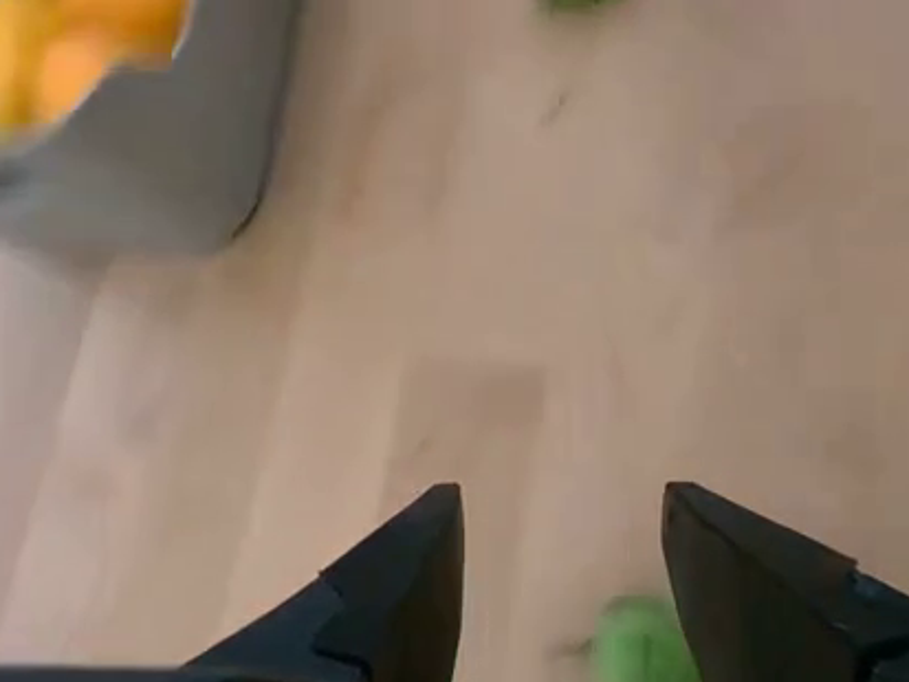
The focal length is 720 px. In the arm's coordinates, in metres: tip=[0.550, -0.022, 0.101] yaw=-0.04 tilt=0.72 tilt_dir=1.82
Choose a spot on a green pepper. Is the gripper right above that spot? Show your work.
Green pepper: pixel (641, 652)
Where the gripper would land: (618, 586)
Offset right in the image ≈ 0.007 m
Offset up in the image ≈ -0.018 m
Image right, in the arm's axes = (cos(yaw), sin(yaw)) = (cos(-0.04), sin(-0.04)) = (0.999, -0.040)
Image up, in the arm's axes = (-sin(yaw), cos(yaw)) = (0.040, 0.999)
Move = offset right * image right + offset up * image up = 0.007 * (0.999, -0.040) + (-0.018) * (0.040, 0.999) = (0.006, -0.018) m
Target = tip + move = (0.550, -0.022) + (0.006, -0.018) = (0.556, -0.040) m
Length of the move = sqrt(0.006^2 + (-0.018)^2) = 0.019 m
Lined up (within 0.02 m)? 0.019 < 0.02, so yes
